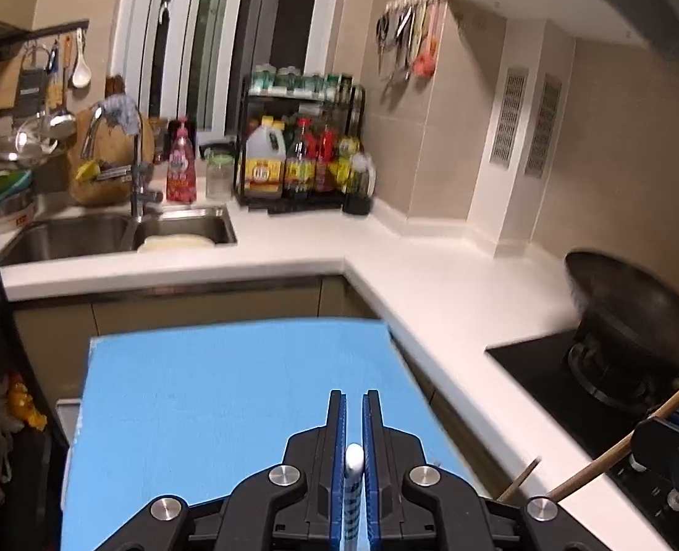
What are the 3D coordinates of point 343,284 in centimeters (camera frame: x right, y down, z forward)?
(0.9, 2.0, 91.2)

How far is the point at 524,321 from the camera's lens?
713 millimetres

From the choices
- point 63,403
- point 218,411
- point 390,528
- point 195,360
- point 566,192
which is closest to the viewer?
point 390,528

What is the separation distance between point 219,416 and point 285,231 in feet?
2.034

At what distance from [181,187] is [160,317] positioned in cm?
53.1

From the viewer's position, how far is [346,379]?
575mm

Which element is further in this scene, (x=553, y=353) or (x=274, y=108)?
(x=274, y=108)

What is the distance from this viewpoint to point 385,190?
1.136 meters

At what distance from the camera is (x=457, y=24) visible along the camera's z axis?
813 mm

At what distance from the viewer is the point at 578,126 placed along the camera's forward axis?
844mm

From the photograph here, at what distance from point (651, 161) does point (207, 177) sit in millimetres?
1300

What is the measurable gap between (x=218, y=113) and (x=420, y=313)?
3.390 feet

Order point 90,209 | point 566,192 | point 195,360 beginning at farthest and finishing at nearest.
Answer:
point 90,209 → point 566,192 → point 195,360

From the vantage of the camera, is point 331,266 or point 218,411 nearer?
point 218,411

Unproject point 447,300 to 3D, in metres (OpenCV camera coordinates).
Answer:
(0.221, 0.050, 0.755)

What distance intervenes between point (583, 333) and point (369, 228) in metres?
0.665

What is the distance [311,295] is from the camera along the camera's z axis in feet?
2.928

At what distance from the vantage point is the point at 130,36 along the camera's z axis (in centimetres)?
99.5

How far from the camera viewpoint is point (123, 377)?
508mm

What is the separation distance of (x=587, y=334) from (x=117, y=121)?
4.004 ft

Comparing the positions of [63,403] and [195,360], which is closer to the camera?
[195,360]

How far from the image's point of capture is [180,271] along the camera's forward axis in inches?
29.48

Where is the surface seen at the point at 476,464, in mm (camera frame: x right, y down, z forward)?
(200, 275, 480)
